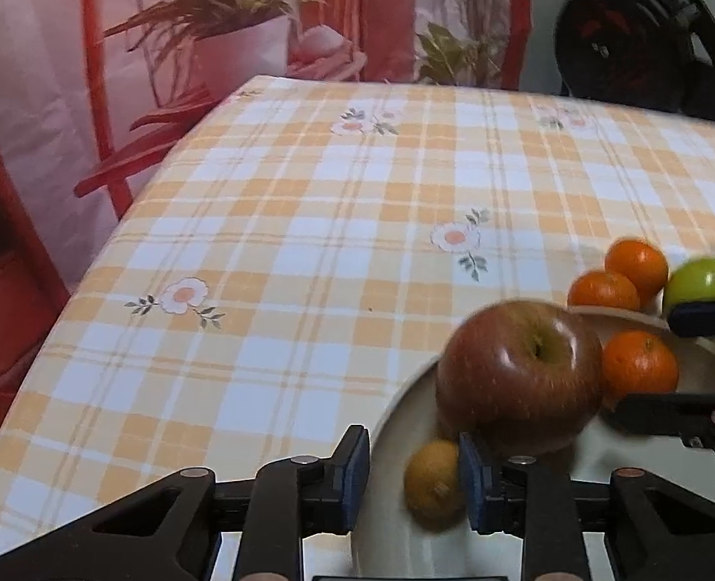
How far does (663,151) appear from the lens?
392 mm

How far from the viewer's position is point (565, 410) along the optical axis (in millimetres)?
155

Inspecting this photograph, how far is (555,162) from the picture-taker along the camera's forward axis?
0.37 m

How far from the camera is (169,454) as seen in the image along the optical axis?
0.21 meters

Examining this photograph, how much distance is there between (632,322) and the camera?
20.9 cm

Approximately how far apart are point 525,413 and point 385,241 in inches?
6.81

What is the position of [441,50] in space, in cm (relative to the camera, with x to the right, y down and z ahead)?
(14.1, -43.6, 82.4)

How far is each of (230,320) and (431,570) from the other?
0.17m

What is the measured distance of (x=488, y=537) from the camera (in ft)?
0.55

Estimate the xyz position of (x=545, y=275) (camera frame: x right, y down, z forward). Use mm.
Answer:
(108, -10, 277)

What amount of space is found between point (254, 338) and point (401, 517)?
0.411 ft

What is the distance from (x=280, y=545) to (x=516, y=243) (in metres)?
0.26

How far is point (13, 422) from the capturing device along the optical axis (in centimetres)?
22.5

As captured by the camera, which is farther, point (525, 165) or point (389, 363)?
point (525, 165)

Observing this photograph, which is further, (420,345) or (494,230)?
(494,230)

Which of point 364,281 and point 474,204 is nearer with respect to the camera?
point 364,281

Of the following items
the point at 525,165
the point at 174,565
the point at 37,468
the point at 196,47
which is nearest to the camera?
the point at 174,565

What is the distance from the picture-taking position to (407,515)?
0.17 metres

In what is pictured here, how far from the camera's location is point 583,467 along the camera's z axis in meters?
0.18

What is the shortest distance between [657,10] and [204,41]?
1.18 m

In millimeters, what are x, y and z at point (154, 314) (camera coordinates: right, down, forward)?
(-119, 13, 275)

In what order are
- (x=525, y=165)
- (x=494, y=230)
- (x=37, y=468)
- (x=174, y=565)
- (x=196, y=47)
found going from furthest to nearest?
(x=196, y=47)
(x=525, y=165)
(x=494, y=230)
(x=37, y=468)
(x=174, y=565)

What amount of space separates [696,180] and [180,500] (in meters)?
0.44
